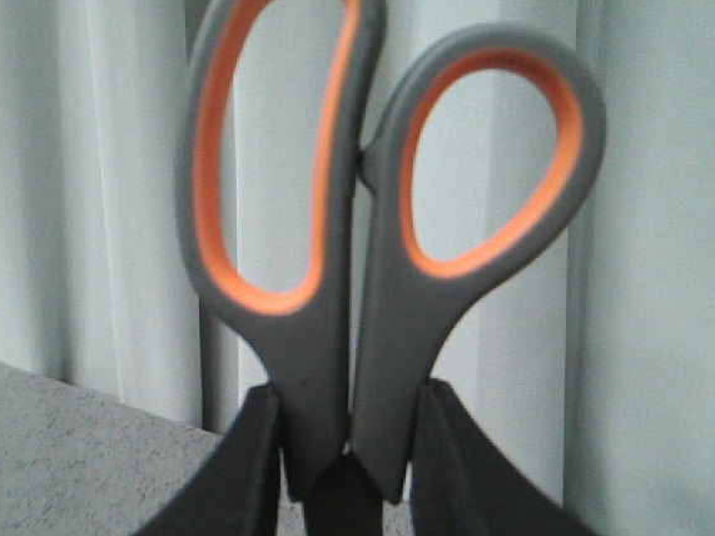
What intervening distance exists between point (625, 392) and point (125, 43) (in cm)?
40.0

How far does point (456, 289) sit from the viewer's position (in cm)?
12.1

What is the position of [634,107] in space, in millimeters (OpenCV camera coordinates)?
(159, -93, 358)

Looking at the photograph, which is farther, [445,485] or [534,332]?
[534,332]

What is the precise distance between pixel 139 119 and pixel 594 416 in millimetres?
370

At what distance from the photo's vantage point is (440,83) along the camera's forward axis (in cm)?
10.9

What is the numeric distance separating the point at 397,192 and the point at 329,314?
2.5 cm

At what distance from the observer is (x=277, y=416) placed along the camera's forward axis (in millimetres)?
99

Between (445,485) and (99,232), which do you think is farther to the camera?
(99,232)

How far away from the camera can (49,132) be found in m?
0.521

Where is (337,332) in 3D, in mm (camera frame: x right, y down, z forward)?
(-4, 12, 111)

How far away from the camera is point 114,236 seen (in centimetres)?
45.9

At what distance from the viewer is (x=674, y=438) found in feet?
1.289

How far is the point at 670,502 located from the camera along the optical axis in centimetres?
40.8

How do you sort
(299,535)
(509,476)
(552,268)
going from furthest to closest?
(299,535), (552,268), (509,476)

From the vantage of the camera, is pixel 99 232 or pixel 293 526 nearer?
pixel 293 526

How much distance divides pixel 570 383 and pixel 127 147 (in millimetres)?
346

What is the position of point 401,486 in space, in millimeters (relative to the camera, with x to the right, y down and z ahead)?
(8, 40, 113)

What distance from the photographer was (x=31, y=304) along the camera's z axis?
54.6 cm

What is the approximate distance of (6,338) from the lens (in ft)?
1.837

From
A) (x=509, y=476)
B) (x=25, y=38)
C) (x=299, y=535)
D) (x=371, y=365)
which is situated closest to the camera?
(x=509, y=476)

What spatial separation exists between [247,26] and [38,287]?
0.516m

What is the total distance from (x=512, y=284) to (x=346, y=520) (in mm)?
266
